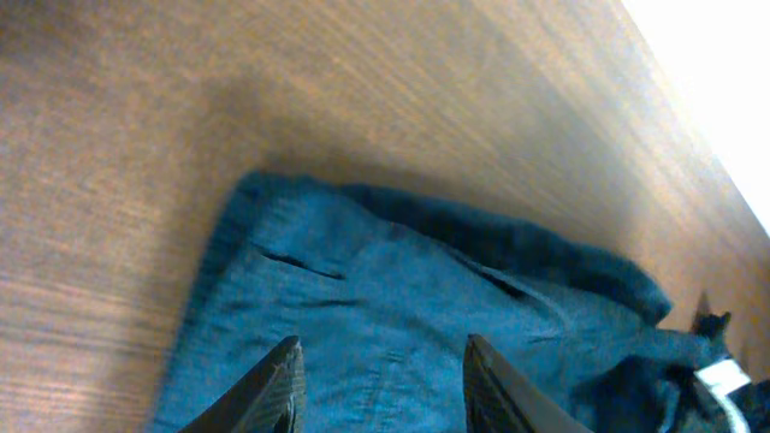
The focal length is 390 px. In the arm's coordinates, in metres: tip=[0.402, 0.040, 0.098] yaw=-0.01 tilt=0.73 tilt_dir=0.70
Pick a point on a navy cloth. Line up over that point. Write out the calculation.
Navy cloth: pixel (378, 271)
Spot straight below the gripper: (255, 285)
Error right in the image ≈ 0.067 m
Error up in the image ≈ 0.003 m
Image right, in the arm's axes = (cos(yaw), sin(yaw)) = (cos(-0.01), sin(-0.01)) = (1.000, -0.010)
Image up, in the arm's axes = (-sin(yaw), cos(yaw)) = (0.010, 1.000)
Move = error right × image right + error up × image up = 0.067 × (1.000, -0.010) + 0.003 × (0.010, 1.000) = (0.067, 0.002) m
Target = tip + move = (0.402, 0.040) + (0.067, 0.002) = (0.469, 0.042) m
Distance to move = √(0.067² + 0.002²) = 0.067 m
Lined up before moving (within 0.02 m)? 0.067 ≥ 0.02, so no
